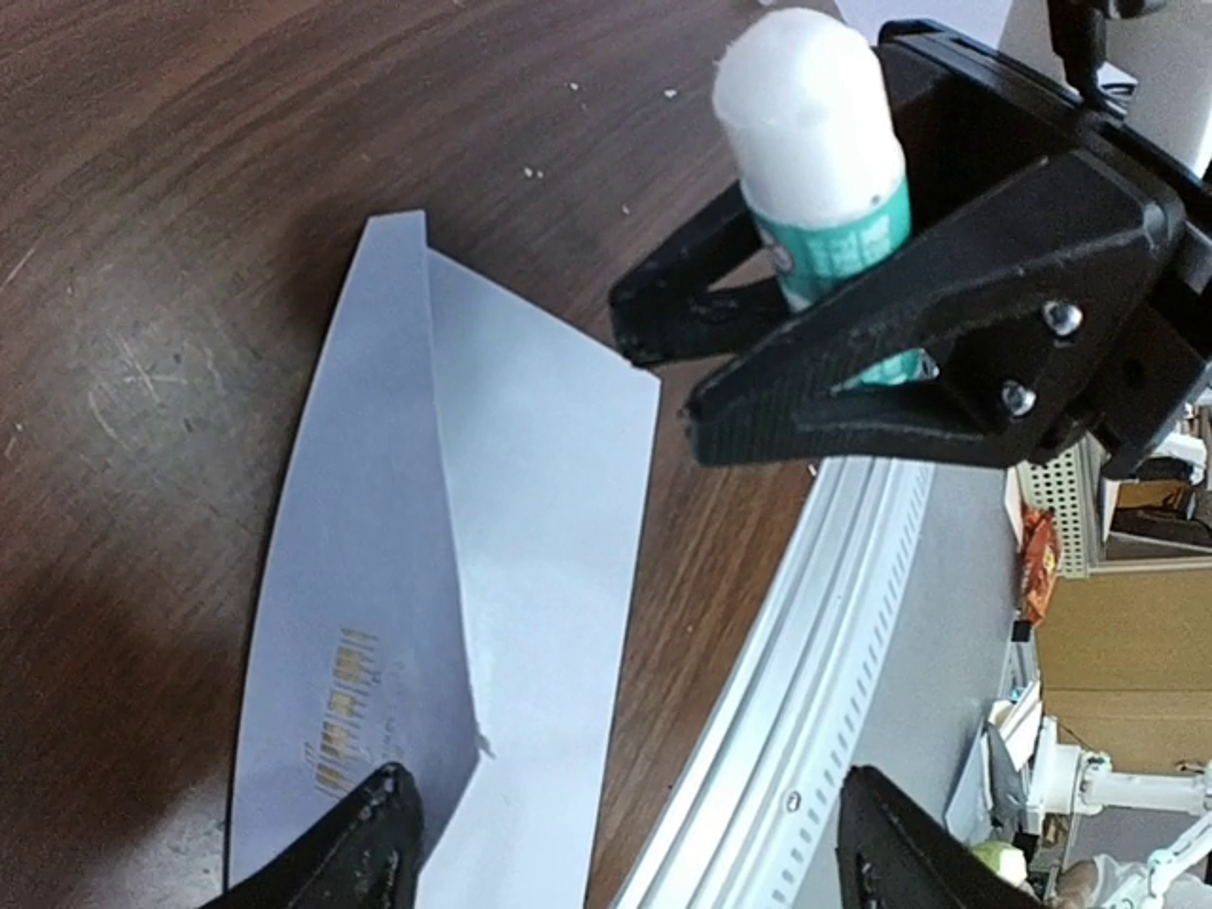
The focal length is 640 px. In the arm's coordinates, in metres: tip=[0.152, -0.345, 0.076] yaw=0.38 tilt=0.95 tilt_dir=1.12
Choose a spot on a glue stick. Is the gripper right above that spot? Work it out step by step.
Glue stick: pixel (802, 95)
Spot straight below the gripper: (418, 720)
Offset right in the image ≈ -0.020 m, after correcting for the viewing angle (in raw pixels, the point is right of the landing spot)
Offset up in the image ≈ 0.089 m
Image right, in the arm's axes = (cos(yaw), sin(yaw)) = (cos(0.38), sin(0.38)) = (0.929, 0.371)
Image up, in the arm's axes = (-sin(yaw), cos(yaw)) = (-0.371, 0.929)
Move = offset right × image right + offset up × image up = -0.020 × (0.929, 0.371) + 0.089 × (-0.371, 0.929) = (-0.052, 0.075) m
Goal = tip + move = (0.152, -0.345) + (-0.052, 0.075) = (0.100, -0.270) m
Distance to move = √((-0.052)² + 0.075²) = 0.091 m
Lined up (within 0.02 m)? 0.091 ≥ 0.02, so no
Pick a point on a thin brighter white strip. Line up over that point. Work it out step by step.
Thin brighter white strip: pixel (739, 832)
Spot straight below the gripper: (418, 720)
Offset right in the image ≈ 0.143 m
Offset up in the image ≈ -0.073 m
Image right, in the arm's axes = (cos(yaw), sin(yaw)) = (cos(0.38), sin(0.38)) = (0.929, 0.371)
Image up, in the arm's axes = (-sin(yaw), cos(yaw)) = (-0.371, 0.929)
Move = offset right × image right + offset up × image up = 0.143 × (0.929, 0.371) + (-0.073) × (-0.371, 0.929) = (0.160, -0.015) m
Goal = tip + move = (0.152, -0.345) + (0.160, -0.015) = (0.312, -0.360) m
Distance to move = √(0.160² + (-0.015)²) = 0.161 m
Lined up before moving (within 0.02 m)? 0.161 ≥ 0.02, so no
